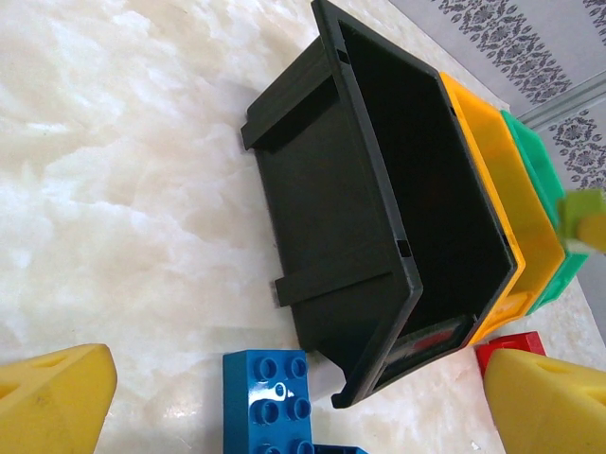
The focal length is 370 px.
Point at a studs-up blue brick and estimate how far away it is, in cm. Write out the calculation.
Location: (266, 394)
Edges: (223, 401), (309, 401)
Span in the image = 309 - 223 = 86 px
True span ~ 3.5 cm
Distance = focal length * true span / span in the image = 370 * 3.5 / 86 = 15.1 cm
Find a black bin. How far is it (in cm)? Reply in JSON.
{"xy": [396, 255], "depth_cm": 13.8}
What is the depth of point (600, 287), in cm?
66.0
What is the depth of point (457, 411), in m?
0.262
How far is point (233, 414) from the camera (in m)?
0.148
